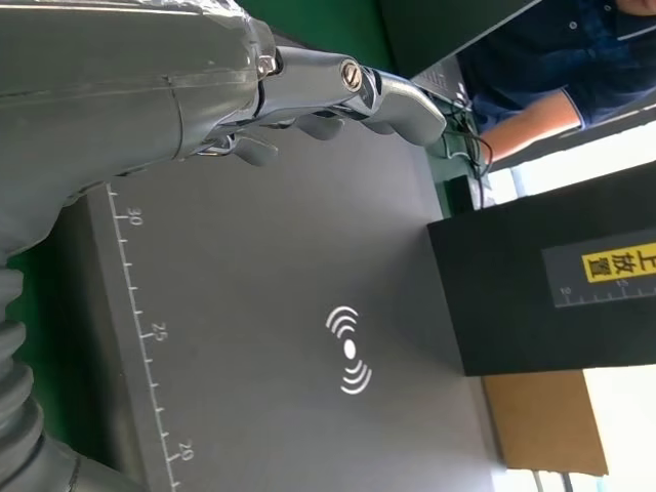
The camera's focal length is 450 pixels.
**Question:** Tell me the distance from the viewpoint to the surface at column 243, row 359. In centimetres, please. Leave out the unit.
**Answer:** 21.2

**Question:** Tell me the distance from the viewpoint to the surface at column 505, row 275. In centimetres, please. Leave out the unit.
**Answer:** 37.3

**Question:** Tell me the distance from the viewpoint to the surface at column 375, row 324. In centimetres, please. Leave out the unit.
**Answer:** 31.9

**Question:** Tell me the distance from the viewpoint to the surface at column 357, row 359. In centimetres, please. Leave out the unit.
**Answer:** 28.9

